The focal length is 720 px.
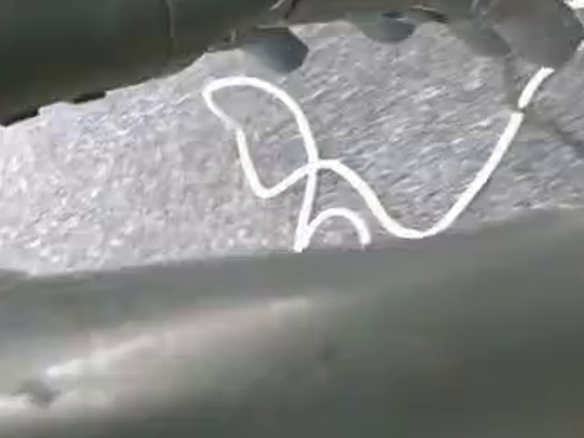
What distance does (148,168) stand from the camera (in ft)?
3.440

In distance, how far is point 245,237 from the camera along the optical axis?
88.4 cm

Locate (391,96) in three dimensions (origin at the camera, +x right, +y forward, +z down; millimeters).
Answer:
(108, 763, -132)

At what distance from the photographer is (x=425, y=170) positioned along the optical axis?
2.352 ft

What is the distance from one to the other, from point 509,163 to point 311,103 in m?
0.277

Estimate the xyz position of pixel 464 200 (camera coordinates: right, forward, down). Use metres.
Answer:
(0.166, 0.676, -0.018)

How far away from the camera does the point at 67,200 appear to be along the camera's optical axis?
1.185 metres

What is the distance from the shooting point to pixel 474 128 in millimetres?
683

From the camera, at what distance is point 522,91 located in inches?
25.55

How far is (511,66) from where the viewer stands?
662 millimetres

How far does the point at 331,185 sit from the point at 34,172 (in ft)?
2.208

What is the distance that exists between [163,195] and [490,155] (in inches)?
19.78

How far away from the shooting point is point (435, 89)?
28.45 inches

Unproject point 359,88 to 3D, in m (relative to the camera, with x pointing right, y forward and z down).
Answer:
(0.077, 0.796, -0.146)

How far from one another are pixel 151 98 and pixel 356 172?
41.8 cm

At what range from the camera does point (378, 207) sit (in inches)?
29.56

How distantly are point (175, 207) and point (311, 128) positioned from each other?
0.248 metres
